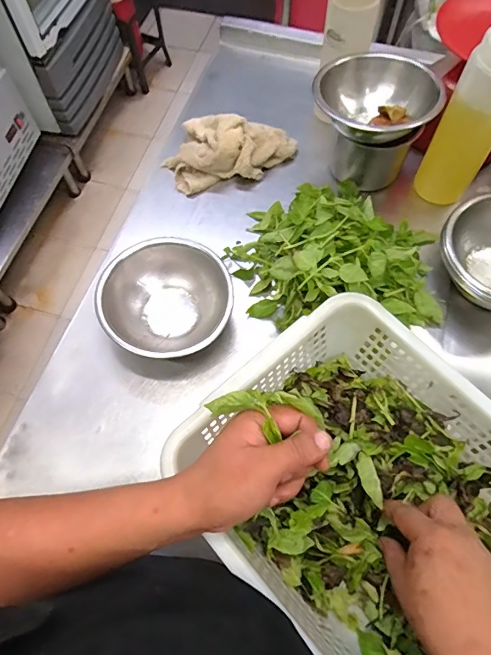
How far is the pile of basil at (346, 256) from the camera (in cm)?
52.7
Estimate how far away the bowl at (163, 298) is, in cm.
51.7
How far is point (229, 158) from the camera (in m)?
0.612
